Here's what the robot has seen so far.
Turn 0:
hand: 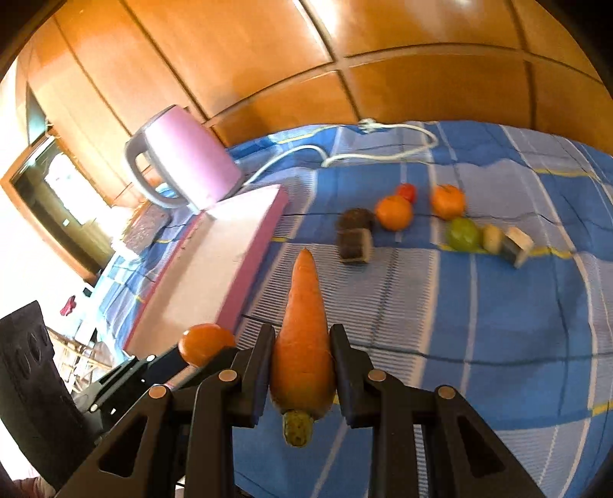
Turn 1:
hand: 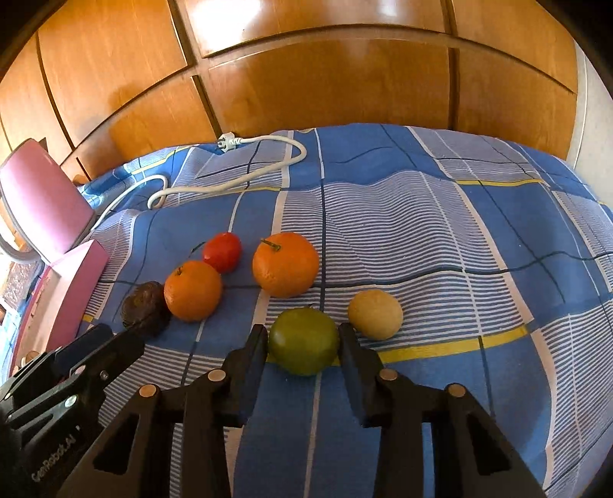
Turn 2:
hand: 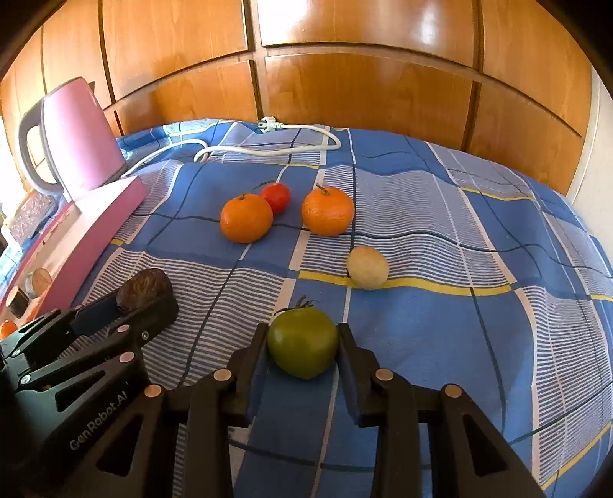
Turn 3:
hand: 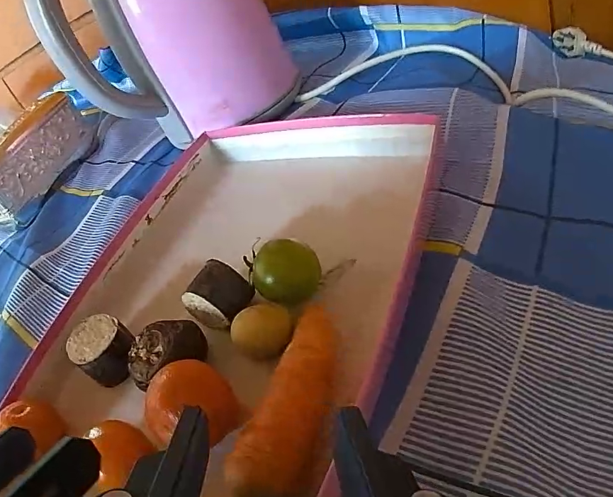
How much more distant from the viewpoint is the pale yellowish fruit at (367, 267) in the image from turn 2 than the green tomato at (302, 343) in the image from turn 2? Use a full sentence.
The distance from the camera to the pale yellowish fruit at (367, 267) in the image from turn 2 minus the distance to the green tomato at (302, 343) in the image from turn 2 comes out to 3.8 centimeters.
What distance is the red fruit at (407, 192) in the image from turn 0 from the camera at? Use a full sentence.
The red fruit at (407, 192) in the image from turn 0 is at a depth of 23.6 centimeters.
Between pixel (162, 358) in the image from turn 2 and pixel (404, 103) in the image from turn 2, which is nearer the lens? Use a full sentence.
Of pixel (404, 103) in the image from turn 2 and pixel (162, 358) in the image from turn 2, the shallower in depth is pixel (162, 358) in the image from turn 2.
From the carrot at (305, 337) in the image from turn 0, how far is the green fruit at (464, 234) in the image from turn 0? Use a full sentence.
The carrot at (305, 337) in the image from turn 0 and the green fruit at (464, 234) in the image from turn 0 sit about 16.9 centimeters from each other.
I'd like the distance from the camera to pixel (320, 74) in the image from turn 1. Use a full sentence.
The distance from the camera to pixel (320, 74) in the image from turn 1 is 25.1 centimeters.
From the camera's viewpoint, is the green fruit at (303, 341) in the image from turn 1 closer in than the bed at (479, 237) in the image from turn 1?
Yes
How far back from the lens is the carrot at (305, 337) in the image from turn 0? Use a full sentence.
Along the camera's viewing axis, the carrot at (305, 337) in the image from turn 0 is 10.2 centimeters out.
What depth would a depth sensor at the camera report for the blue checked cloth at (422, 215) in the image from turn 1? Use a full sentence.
The blue checked cloth at (422, 215) in the image from turn 1 lies at roughly 15.9 centimeters from the camera.
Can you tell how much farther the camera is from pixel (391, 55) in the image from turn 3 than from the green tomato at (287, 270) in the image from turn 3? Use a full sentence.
Along the optical axis, pixel (391, 55) in the image from turn 3 lies beyond the green tomato at (287, 270) in the image from turn 3 by 17.7 centimeters.
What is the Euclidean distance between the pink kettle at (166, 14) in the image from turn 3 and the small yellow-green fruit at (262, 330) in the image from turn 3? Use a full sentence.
A string stretched from the pink kettle at (166, 14) in the image from turn 3 to the small yellow-green fruit at (262, 330) in the image from turn 3 would measure 26.2 centimeters.
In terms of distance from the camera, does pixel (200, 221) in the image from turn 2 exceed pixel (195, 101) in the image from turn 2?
No
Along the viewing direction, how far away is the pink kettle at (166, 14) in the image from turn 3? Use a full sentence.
The depth at the pink kettle at (166, 14) in the image from turn 3 is 29.6 centimeters.
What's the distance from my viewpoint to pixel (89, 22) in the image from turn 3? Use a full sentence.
From where the picture was taken, pixel (89, 22) in the image from turn 3 is about 62.5 centimeters away.
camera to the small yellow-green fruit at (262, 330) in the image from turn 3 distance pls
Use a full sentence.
Looking through the camera, the small yellow-green fruit at (262, 330) in the image from turn 3 is about 19.1 centimeters away.
